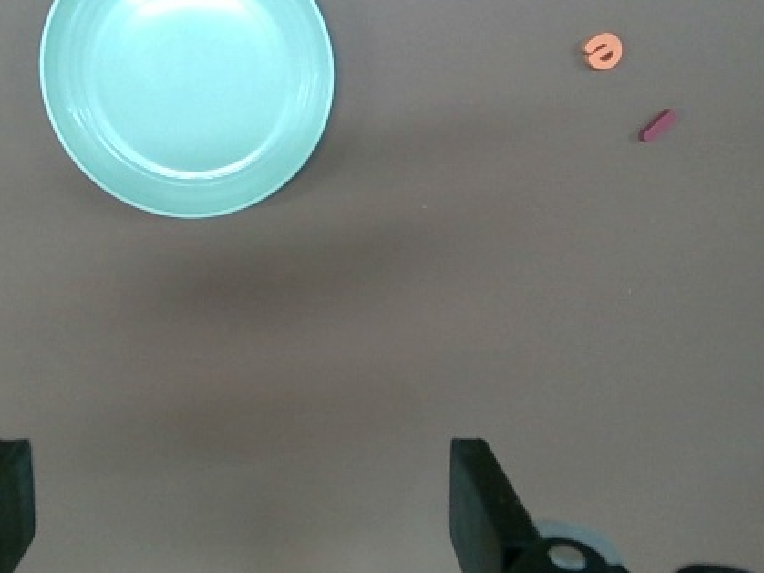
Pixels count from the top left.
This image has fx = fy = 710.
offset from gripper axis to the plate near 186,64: 6 centimeters to the left, then 12 centimeters up
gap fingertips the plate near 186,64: 36 centimeters
